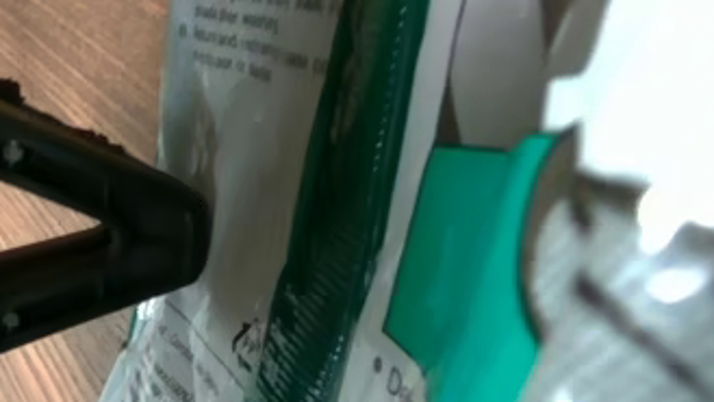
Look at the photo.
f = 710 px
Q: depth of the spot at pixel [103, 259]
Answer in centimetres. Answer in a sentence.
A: The depth is 10.5 centimeters.
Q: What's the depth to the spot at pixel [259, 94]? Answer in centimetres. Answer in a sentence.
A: It's roughly 10.9 centimeters from the lens.
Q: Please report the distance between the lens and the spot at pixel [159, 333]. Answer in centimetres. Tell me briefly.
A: Maybe 12.9 centimeters.
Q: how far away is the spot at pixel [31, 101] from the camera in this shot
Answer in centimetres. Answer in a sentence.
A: The spot at pixel [31, 101] sits about 17.8 centimeters away.
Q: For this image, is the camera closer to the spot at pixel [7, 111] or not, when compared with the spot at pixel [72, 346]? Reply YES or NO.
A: YES
